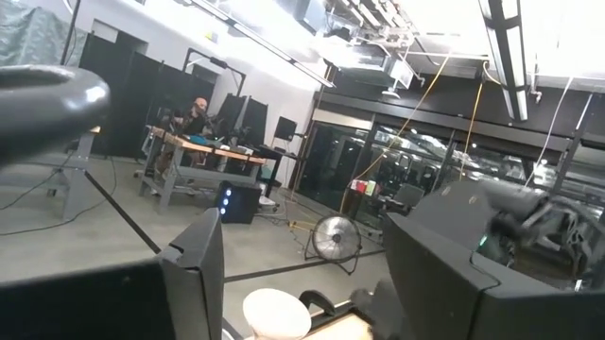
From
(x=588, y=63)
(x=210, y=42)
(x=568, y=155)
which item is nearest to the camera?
(x=588, y=63)

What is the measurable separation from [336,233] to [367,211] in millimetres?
1558

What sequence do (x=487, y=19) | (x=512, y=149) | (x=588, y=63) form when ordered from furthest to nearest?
(x=512, y=149), (x=588, y=63), (x=487, y=19)

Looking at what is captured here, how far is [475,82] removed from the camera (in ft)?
15.575

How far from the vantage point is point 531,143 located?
4170mm

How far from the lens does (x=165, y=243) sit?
278.6 cm

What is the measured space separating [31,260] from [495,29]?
3503 mm

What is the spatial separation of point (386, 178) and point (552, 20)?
2890 mm

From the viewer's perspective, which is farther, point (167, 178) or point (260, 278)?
point (167, 178)

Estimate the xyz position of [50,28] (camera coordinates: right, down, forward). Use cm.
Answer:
(-272.5, -155.0, 325.6)

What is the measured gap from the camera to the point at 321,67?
18.877 feet

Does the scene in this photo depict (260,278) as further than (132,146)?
No

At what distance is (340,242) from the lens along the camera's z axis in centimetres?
349.5

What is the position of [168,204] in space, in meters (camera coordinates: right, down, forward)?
(-1.686, 0.391, 3.796)

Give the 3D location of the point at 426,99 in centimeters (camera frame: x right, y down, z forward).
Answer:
(204.0, -122.4, 508.7)

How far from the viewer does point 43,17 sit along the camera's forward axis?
317.5 centimetres

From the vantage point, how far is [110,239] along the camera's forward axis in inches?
101.36

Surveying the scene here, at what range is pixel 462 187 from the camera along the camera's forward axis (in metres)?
0.281

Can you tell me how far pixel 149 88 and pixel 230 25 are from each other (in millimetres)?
1519

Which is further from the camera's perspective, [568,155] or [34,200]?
[568,155]

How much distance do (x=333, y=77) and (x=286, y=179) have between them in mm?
2228

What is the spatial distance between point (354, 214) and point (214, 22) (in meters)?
3.763

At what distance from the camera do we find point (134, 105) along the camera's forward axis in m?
4.352
